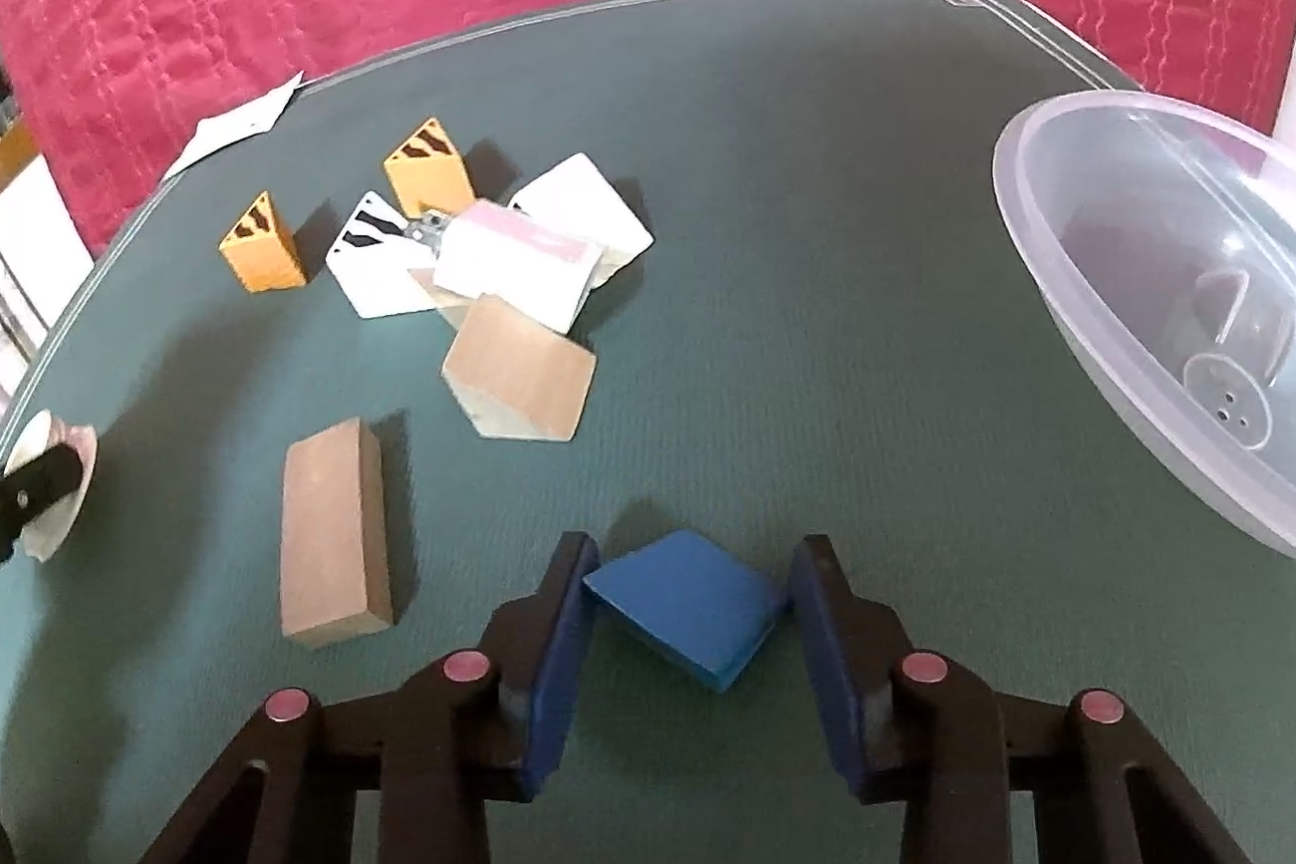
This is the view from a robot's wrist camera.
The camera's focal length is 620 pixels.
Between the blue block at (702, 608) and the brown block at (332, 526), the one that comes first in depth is the blue block.
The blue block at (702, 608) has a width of 31 mm.
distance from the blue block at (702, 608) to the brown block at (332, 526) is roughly 95 mm
